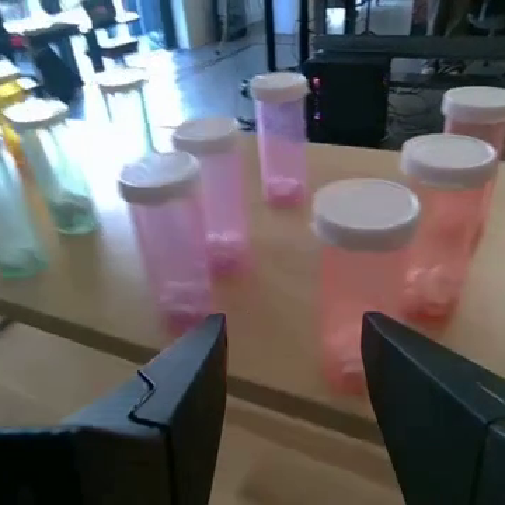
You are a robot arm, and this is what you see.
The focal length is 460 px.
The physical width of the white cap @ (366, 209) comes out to 2.5 centimeters.
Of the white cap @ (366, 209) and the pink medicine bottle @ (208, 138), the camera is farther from the pink medicine bottle.
